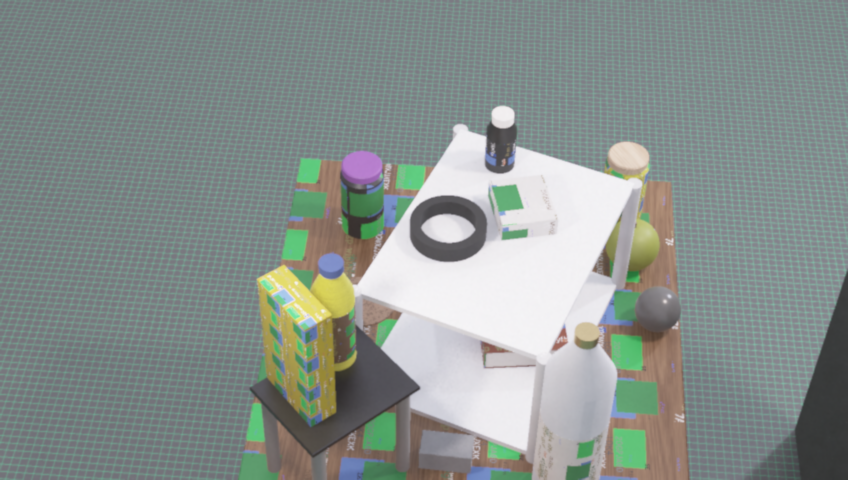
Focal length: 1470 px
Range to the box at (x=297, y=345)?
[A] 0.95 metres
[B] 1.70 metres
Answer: B
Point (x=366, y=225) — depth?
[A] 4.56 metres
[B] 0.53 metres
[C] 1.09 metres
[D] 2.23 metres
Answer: D
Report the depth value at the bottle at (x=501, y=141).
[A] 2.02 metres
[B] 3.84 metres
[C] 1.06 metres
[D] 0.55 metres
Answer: A
